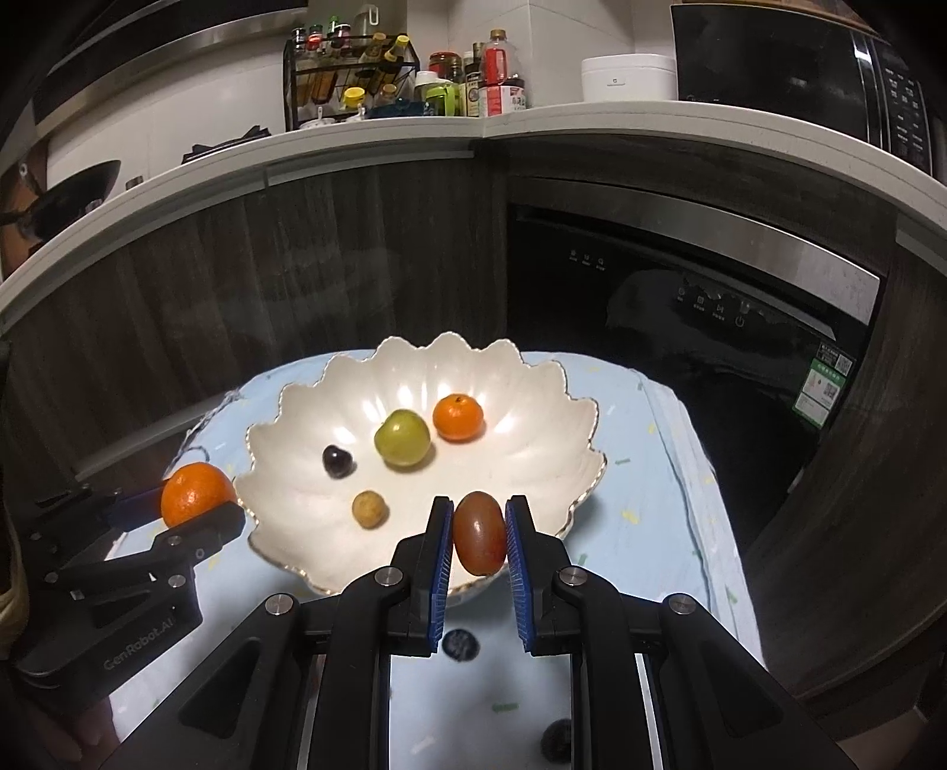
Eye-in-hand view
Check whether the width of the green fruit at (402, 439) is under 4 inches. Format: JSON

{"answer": true}

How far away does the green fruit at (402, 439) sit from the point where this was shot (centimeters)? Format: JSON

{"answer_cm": 29.3}

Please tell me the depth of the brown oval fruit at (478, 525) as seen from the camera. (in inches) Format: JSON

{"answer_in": 4.2}

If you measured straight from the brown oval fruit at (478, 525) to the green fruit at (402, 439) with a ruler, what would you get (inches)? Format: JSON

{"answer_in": 7.7}

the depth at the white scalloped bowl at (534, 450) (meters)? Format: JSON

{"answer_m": 0.312}

